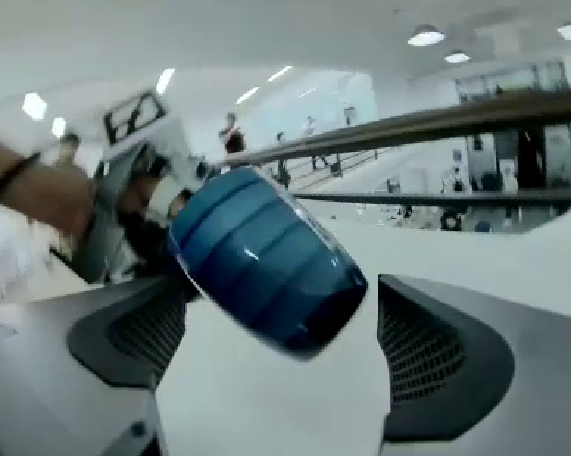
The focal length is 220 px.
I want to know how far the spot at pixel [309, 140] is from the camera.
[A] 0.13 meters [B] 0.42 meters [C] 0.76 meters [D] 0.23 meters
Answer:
[C] 0.76 meters
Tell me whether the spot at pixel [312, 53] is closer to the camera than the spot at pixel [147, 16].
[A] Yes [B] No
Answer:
[B] No
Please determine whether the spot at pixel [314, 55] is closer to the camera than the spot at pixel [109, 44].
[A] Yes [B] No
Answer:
[B] No
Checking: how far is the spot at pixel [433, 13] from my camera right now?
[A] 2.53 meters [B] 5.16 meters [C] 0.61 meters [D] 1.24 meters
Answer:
[A] 2.53 meters
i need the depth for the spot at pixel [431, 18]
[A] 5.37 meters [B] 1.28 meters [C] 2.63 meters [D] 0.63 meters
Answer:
[C] 2.63 meters
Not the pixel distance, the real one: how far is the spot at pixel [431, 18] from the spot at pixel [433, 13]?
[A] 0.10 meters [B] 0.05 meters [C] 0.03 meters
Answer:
[A] 0.10 meters
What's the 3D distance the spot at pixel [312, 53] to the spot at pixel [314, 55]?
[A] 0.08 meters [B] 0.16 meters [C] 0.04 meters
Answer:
[C] 0.04 meters
